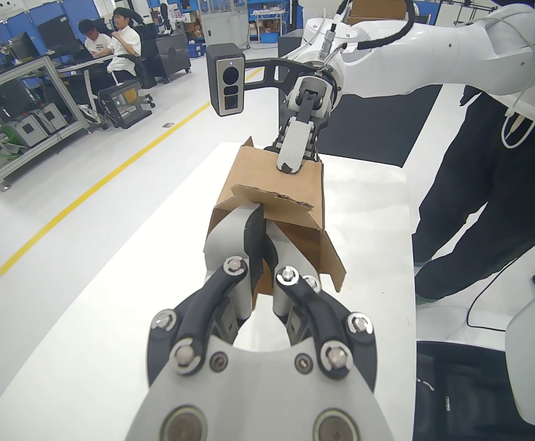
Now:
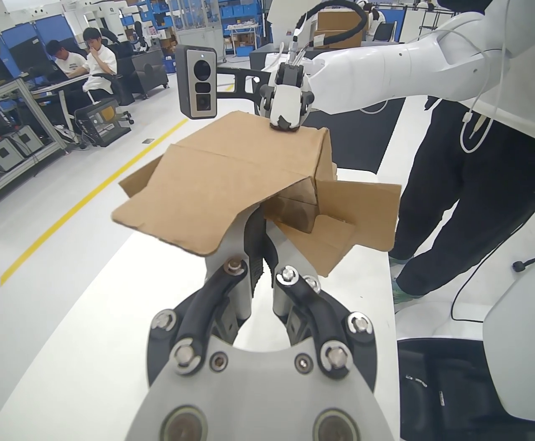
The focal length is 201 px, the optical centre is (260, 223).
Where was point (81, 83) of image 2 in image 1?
[105, 63]
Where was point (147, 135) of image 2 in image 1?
[167, 120]
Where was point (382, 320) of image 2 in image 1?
[402, 318]
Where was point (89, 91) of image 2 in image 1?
[113, 72]
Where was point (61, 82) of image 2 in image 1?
[86, 61]
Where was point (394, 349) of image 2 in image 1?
[413, 349]
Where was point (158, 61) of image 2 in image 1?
[181, 45]
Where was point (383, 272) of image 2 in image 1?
[407, 269]
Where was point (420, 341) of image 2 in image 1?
[432, 344]
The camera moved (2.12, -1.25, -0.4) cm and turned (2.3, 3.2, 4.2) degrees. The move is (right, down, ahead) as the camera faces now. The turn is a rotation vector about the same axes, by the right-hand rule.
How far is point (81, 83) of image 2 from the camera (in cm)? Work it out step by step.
Match in image 1: (105, 63)
Lens distortion: too large to triangulate
Estimated depth ≈ 227.5 cm
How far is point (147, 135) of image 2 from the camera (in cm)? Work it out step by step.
Match in image 1: (167, 120)
Lens distortion: small
Without the rotation = (167, 120) rotated by (-2.3, -3.2, -4.2) degrees = (148, 135)
Shift in x = 148 − 147 = 1 px, too small to triangulate
Estimated depth ≈ 245.3 cm
